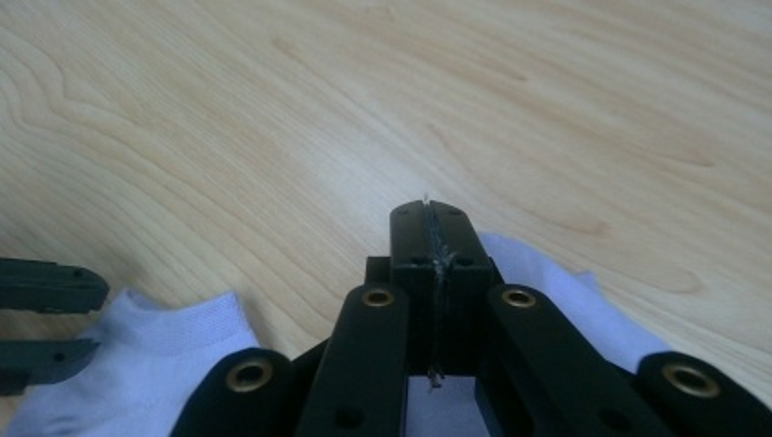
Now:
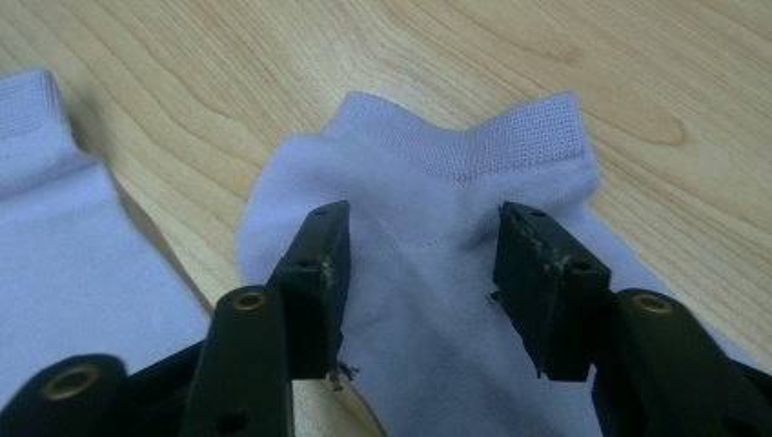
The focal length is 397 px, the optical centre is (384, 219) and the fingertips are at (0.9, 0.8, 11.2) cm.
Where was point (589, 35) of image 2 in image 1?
[609, 211]
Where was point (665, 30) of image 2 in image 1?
[665, 201]
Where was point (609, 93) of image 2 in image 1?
[634, 256]
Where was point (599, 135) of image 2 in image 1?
[634, 291]
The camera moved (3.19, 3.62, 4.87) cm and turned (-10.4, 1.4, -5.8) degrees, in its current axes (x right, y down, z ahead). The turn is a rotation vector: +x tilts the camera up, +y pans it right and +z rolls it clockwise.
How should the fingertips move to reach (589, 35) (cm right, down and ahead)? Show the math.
In image 1: (609, 211)
Lens distortion: small
Corrected for the turn = (609, 211) rotated by (10.4, -1.4, 5.8) degrees = (603, 161)
Shift in y = 161 − 35 = 126 px
Pixels from centre = 161 − 219 = -58 px
Depth = (focal length × move down − pixels from centre × move ahead) ÷ shift = (397 × 3.62 − (-58) × 4.87) ÷ 126 = (1437.14 − (-282.46)) ÷ 126 = 1719.6 ÷ 126 = 13.6 cm
Right of the camera = (x − centre x) × depth ÷ focal length = (589 − 384) × 13.6 ÷ 397 = 7.0 cm
Down from the camera = (y − centre y) × depth ÷ focal length = (35 − 219) × 13.6 ÷ 397 = -6.3 cm
From the fingertips = (right, down, depth) − fingertips = (7.0, -6.3, 13.6) − (0.9, 0.8, 11.2) = (6.1, -7.1, 2.4) cm
Is that point where the fingertips would close? no
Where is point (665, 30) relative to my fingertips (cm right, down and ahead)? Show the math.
In image 1: (665, 201)
Lens distortion: small
Corrected for the turn = (665, 201) rotated by (10.4, -1.4, 5.8) degrees = (660, 157)
Shift in y = 157 − 30 = 127 px
Pixels from centre = 157 − 219 = -62 px
Depth = (focal length × move down − pixels from centre × move ahead) ÷ shift = (397 × 3.62 − (-62) × 4.87) ÷ 127 = (1437.14 − (-301.94)) ÷ 127 = 1739.08 ÷ 127 = 13.7 cm
Right of the camera = (x − centre x) × depth ÷ focal length = (665 − 384) × 13.7 ÷ 397 = 9.7 cm
Down from the camera = (y − centre y) × depth ÷ focal length = (30 − 219) × 13.7 ÷ 397 = -6.5 cm
From the fingertips = (right, down, depth) − fingertips = (9.7, -6.5, 13.7) − (0.9, 0.8, 11.2) = (8.8, -7.3, 2.5) cm
Is that point where the fingertips would close? no
